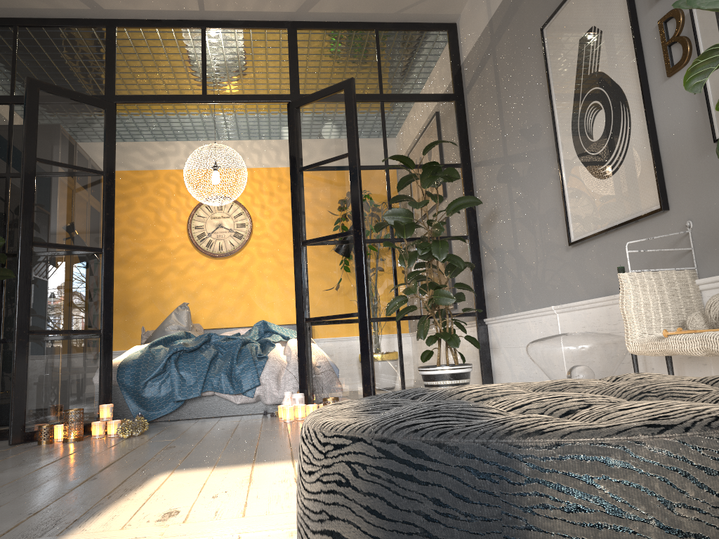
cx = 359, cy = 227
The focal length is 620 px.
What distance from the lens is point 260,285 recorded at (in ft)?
23.2

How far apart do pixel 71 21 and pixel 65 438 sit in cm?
298

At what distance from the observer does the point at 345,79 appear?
486cm

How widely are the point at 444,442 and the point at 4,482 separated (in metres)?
2.52

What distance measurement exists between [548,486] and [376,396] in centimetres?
54

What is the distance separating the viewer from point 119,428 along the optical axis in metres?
3.69

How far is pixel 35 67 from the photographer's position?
455 centimetres

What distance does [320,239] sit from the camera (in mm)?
4388

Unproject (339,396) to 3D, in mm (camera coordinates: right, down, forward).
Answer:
(-133, 1124, 4129)

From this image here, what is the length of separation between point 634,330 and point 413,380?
244cm

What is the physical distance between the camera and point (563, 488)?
20.3 inches

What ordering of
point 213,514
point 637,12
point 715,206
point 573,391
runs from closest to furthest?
1. point 573,391
2. point 213,514
3. point 715,206
4. point 637,12

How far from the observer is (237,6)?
464 cm

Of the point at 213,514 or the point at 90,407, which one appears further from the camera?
the point at 90,407

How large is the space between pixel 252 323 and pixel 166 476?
15.2 ft

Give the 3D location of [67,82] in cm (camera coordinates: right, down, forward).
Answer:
(-215, -106, 456)

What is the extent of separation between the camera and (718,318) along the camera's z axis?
6.62 ft

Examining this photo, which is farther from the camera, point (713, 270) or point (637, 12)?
point (637, 12)

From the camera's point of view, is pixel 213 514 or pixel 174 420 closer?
pixel 213 514

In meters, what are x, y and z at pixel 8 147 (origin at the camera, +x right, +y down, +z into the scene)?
(-2.48, -0.57, 4.40)

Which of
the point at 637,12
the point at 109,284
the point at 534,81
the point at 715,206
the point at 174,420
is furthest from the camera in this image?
the point at 174,420

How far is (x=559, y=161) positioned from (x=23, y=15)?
156 inches

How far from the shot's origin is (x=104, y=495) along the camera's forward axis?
2078mm
